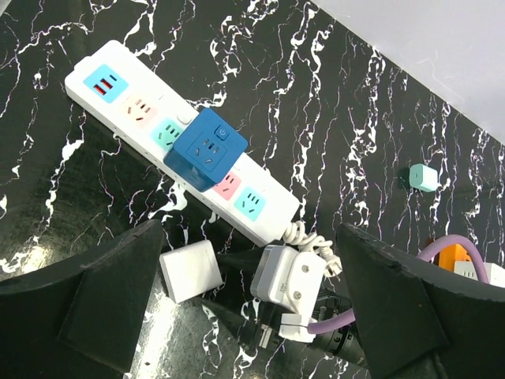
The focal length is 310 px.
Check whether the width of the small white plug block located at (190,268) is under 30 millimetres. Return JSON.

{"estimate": false}

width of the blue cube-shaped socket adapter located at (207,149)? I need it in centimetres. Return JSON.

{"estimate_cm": 5.8}

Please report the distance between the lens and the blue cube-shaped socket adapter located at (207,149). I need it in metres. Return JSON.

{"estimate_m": 0.304}

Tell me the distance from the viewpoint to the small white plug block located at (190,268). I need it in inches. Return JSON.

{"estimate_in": 13.3}

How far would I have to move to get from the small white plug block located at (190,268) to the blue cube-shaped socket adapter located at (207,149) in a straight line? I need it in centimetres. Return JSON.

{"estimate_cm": 13.3}

